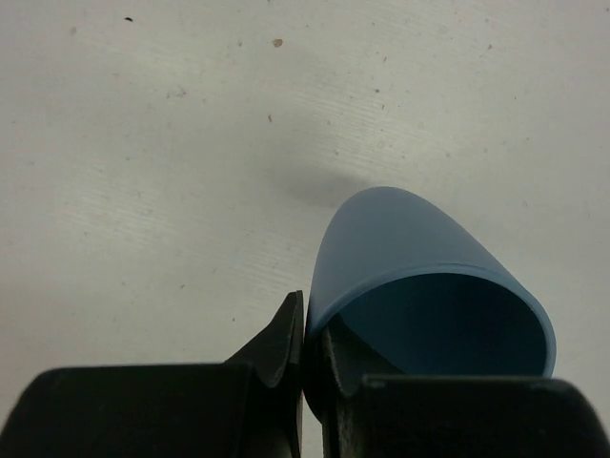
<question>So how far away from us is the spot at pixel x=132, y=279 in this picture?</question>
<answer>277 millimetres</answer>
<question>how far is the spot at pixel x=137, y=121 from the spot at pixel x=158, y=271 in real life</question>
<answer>106 millimetres</answer>
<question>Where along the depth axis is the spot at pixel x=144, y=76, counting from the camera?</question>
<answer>239 millimetres</answer>
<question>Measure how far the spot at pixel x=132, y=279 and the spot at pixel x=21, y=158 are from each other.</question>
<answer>108 millimetres</answer>
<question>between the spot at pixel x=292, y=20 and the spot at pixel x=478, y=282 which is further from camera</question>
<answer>The spot at pixel x=292, y=20</answer>
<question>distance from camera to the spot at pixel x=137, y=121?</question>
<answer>246 millimetres</answer>
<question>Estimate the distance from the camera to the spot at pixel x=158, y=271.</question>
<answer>276 millimetres</answer>
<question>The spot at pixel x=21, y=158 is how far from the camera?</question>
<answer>250 millimetres</answer>
